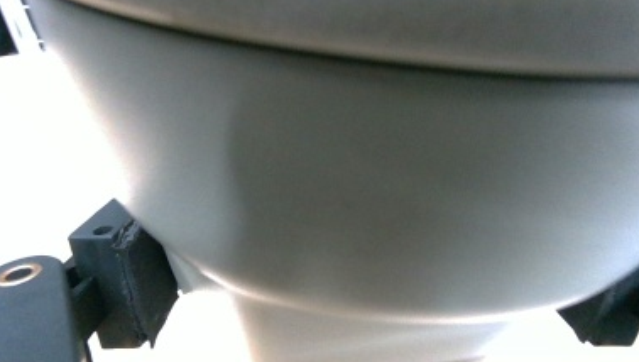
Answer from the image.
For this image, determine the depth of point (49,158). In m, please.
0.278
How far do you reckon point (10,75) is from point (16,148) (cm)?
13.4
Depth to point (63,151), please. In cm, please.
28.5
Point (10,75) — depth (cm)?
36.5
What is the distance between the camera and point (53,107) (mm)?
330
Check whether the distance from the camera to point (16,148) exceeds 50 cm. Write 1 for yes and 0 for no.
0
